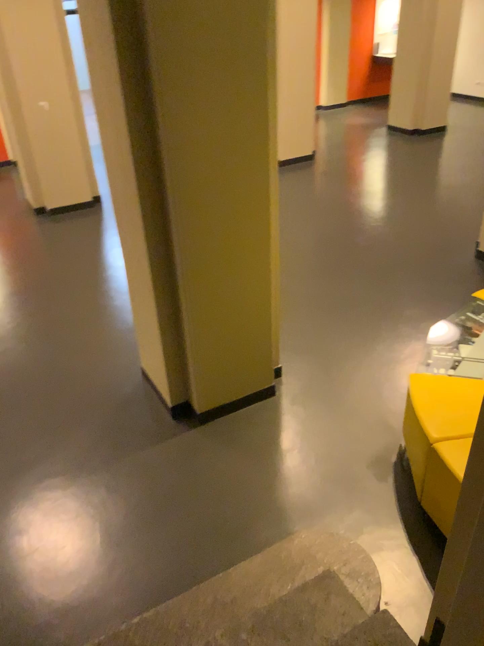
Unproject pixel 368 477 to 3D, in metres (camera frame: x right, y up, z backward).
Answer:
(0.69, -0.87, -2.91)

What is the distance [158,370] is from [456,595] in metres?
2.30

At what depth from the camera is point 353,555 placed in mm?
2369

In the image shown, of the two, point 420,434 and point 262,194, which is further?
point 262,194

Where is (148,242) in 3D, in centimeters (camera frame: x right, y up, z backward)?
(-48, 38, -281)

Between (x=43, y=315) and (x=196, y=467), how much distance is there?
223 centimetres

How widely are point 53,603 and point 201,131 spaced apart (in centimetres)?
223

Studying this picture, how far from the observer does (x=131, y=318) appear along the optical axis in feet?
12.0

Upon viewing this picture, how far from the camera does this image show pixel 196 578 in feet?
8.07

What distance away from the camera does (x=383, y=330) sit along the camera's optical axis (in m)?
4.09

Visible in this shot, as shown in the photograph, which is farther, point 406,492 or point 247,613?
point 406,492

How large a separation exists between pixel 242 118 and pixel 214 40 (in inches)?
14.4

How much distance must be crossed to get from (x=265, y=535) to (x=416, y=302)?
2512 mm

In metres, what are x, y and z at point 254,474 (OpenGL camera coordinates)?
(0.08, -0.87, -2.97)

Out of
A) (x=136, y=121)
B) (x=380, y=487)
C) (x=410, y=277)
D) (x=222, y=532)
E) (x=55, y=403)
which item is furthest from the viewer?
(x=410, y=277)

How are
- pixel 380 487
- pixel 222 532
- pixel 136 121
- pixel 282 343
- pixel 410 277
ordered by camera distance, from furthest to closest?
pixel 410 277, pixel 282 343, pixel 380 487, pixel 222 532, pixel 136 121

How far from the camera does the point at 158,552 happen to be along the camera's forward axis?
2582 mm

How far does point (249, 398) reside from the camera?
3.47m

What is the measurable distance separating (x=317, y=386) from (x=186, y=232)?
1470 millimetres

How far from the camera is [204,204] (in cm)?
267

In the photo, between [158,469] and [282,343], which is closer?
[158,469]

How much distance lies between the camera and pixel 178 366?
3.20 meters

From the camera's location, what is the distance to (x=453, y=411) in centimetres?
254
